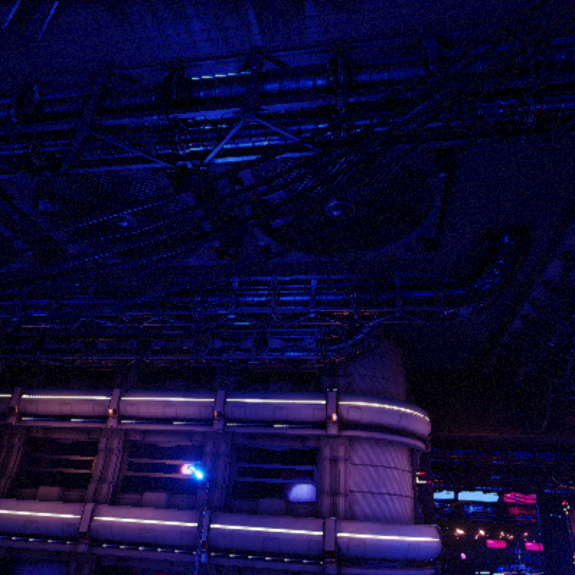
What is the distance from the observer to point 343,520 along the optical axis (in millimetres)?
17816

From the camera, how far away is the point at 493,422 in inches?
1031

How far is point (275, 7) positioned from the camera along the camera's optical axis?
19.6 ft

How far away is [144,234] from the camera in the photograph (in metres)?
14.3

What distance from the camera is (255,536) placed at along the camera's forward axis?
58.7ft

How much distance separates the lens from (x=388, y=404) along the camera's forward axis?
19.7 meters

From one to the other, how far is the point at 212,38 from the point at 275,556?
57.3 ft

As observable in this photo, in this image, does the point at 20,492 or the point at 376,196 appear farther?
the point at 20,492

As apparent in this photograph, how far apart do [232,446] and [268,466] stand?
1799 mm

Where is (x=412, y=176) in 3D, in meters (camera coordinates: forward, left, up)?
(10.72, -2.97, 2.66)

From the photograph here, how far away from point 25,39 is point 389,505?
757 inches

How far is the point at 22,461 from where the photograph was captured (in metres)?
22.0

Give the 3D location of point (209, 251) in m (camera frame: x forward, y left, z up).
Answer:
(13.79, 2.32, 1.12)

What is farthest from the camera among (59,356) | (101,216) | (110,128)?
(59,356)

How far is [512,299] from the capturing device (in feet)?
60.0

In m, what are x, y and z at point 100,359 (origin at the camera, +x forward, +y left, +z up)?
(20.14, 8.02, -3.01)

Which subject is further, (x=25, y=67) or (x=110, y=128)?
(x=25, y=67)

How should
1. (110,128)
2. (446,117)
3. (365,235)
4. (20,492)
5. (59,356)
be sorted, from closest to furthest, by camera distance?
(446,117), (110,128), (365,235), (59,356), (20,492)

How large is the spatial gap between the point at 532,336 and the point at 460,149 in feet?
69.2

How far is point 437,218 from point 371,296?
2790 millimetres

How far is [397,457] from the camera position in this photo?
20127 millimetres

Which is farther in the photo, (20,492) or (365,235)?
(20,492)

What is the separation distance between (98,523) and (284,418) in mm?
8349
